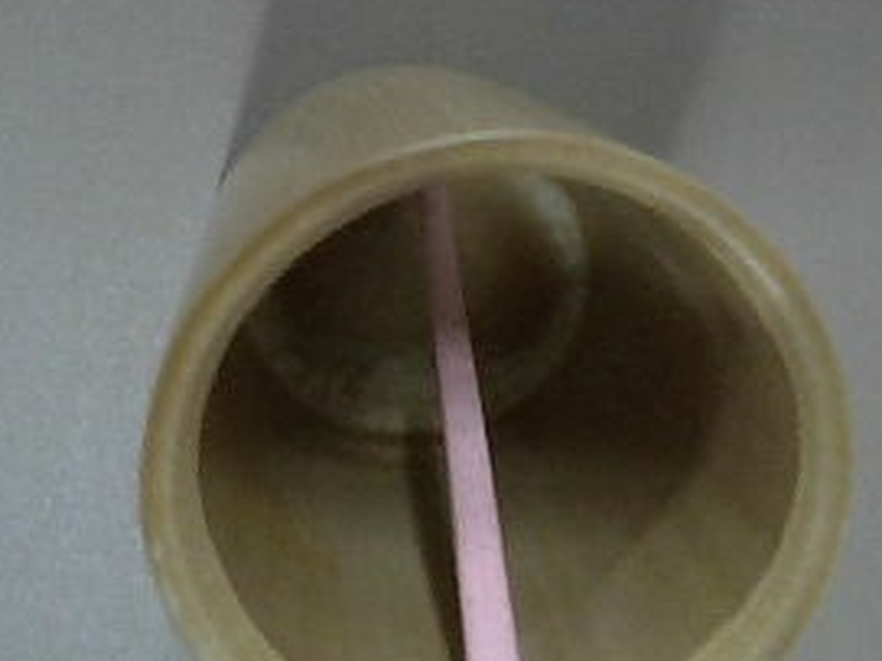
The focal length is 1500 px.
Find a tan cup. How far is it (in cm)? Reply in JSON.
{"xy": [720, 473], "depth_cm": 20.9}
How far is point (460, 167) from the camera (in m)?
0.17
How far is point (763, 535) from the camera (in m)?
0.19
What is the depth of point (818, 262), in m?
0.30
